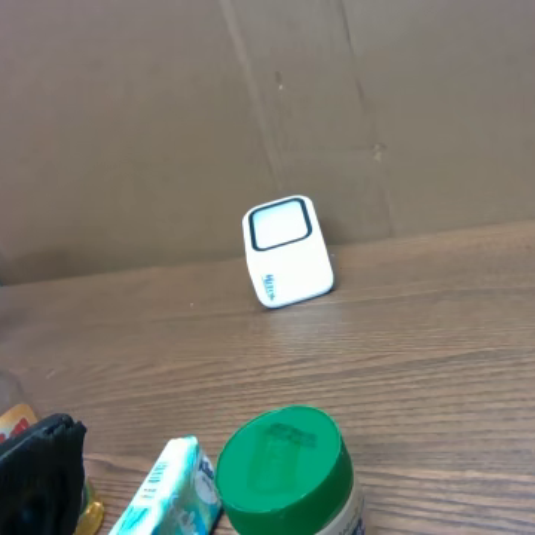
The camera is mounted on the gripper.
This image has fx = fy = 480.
Input: what correction lines the end effector up with the pale green packet located at (x=174, y=506)? horizontal and vertical
Roughly is fine.
Output: Left by 9 centimetres; down by 17 centimetres.
Input: How far must you still advance to be level with the pale green packet located at (x=174, y=506)? Roughly is fine.
Output: 12 centimetres.
